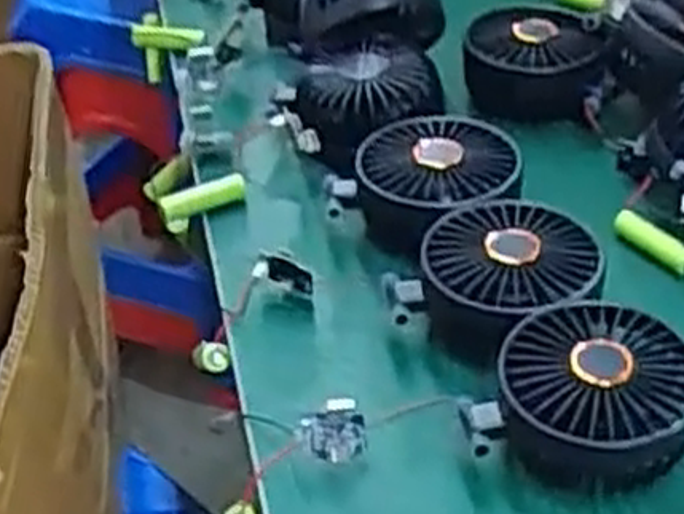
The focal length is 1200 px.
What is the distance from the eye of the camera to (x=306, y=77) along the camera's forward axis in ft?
2.354

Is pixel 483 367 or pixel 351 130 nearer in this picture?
pixel 483 367

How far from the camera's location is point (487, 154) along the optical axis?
0.633m

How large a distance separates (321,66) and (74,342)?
0.226m

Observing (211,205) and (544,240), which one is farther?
(211,205)

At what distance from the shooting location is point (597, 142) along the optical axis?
702 millimetres

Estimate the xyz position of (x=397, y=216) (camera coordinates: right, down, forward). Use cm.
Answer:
(2.8, -2.0, 61.1)

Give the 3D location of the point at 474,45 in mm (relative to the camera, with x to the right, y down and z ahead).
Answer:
(79, -125, 724)

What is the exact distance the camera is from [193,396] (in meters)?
1.541

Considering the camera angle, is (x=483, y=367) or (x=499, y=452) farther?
(x=483, y=367)

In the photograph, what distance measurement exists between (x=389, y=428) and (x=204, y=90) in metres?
0.314

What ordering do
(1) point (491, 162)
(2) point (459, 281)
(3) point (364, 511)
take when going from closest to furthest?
(3) point (364, 511)
(2) point (459, 281)
(1) point (491, 162)

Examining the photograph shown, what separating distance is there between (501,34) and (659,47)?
0.308ft

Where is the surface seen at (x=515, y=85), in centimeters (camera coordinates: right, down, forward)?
(10.5, -10.3, 73.1)

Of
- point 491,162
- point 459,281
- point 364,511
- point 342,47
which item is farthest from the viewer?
point 342,47

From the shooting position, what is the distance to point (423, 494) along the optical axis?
49.9 cm

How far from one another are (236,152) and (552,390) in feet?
0.905

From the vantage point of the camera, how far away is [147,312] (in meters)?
1.491

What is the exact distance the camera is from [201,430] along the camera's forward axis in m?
1.534

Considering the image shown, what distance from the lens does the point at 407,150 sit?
0.634 meters

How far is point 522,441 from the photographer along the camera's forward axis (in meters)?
0.501

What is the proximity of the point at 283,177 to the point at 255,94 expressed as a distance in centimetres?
7.8

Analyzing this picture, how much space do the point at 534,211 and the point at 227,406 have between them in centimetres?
100.1
